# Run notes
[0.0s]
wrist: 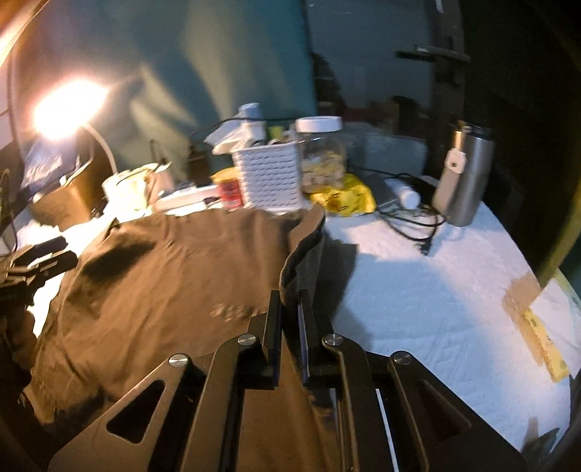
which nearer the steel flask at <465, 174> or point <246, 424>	point <246, 424>
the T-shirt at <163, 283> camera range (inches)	10.2
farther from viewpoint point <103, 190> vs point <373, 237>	point <103, 190>
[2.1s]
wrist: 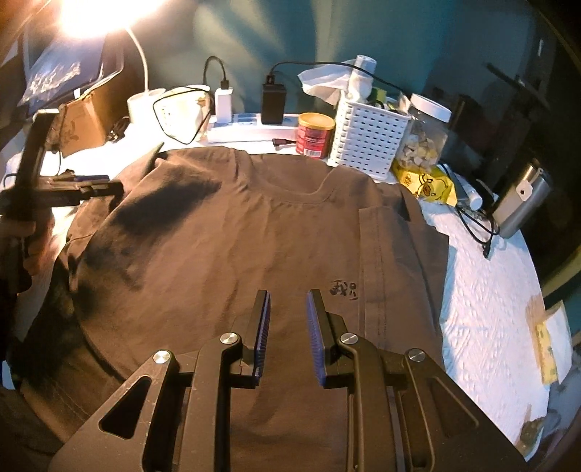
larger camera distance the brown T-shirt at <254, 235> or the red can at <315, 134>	red can
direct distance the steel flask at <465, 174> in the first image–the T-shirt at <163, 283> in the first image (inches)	17.3
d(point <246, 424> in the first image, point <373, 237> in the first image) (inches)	10.5
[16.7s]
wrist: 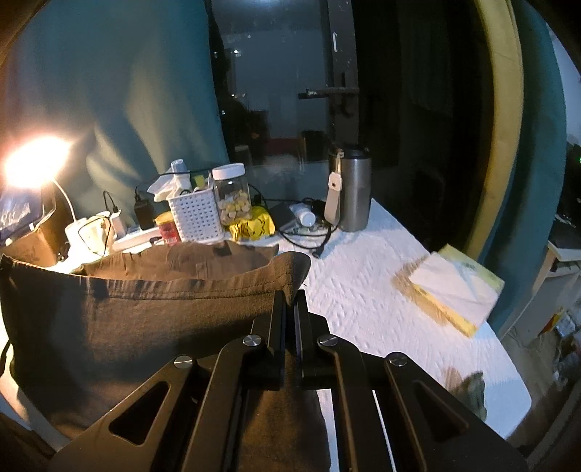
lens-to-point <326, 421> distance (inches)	6.2
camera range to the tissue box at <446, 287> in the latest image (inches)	8.8
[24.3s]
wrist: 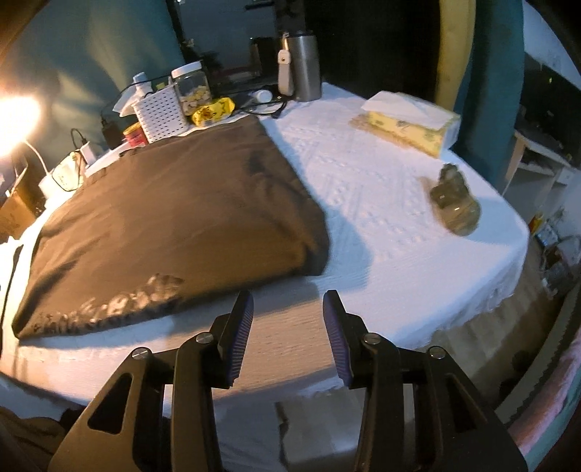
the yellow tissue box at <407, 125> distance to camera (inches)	9.4
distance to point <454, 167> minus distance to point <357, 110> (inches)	-7.6
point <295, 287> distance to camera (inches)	6.3
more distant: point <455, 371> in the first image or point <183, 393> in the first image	point <455, 371> in the first image
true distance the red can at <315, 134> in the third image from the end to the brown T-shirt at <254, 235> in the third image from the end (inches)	7.1
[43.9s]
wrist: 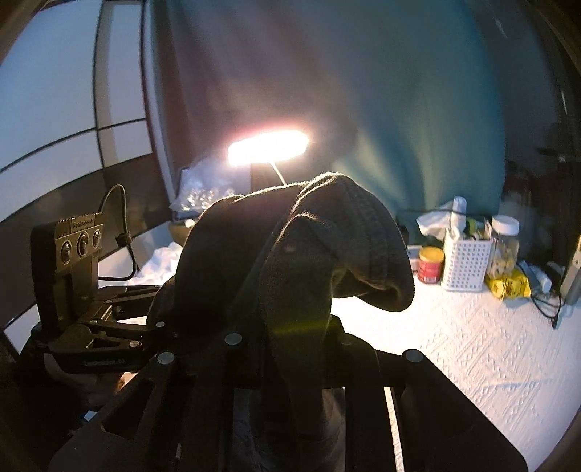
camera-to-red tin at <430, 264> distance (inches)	15.1
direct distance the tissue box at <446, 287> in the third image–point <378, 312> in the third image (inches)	3.8
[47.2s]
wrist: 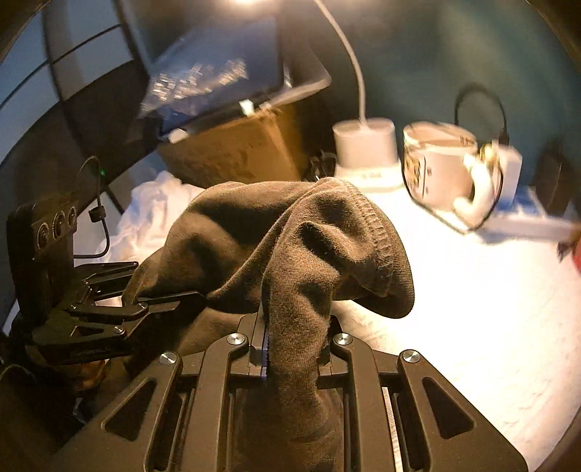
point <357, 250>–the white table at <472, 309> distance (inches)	5.8
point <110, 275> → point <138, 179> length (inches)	13.4
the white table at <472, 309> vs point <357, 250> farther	white table at <472, 309>
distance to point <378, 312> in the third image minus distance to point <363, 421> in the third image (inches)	9.0
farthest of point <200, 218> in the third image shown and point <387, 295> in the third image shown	point <200, 218> in the third image shown
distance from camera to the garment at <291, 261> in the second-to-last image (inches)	3.4
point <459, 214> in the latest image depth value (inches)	7.7
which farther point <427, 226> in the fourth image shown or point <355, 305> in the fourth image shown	point <427, 226> in the fourth image shown
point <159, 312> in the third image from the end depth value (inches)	6.0
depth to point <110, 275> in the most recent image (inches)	6.3
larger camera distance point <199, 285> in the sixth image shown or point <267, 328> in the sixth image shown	point <199, 285> in the sixth image shown
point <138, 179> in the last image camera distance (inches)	16.1
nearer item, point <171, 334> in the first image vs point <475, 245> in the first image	point <171, 334> in the first image
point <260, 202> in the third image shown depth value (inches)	21.0
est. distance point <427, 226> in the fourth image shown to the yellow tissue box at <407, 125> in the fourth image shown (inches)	6.1
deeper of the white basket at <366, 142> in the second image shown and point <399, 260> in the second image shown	white basket at <366, 142> in the second image shown
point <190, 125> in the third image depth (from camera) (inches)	14.6
